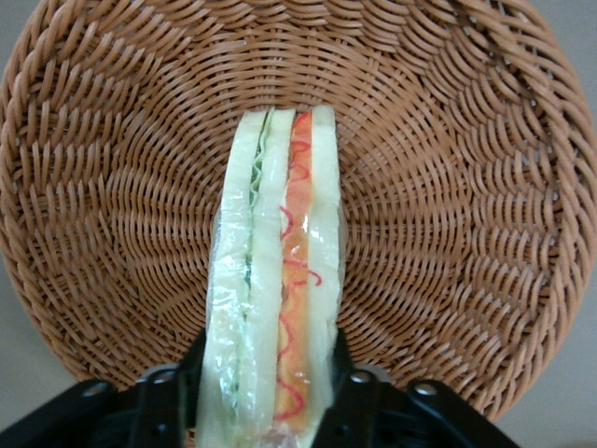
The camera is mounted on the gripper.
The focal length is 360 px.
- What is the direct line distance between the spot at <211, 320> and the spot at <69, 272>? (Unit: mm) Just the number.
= 133
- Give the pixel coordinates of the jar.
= not in this picture
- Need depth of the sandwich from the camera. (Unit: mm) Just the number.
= 140
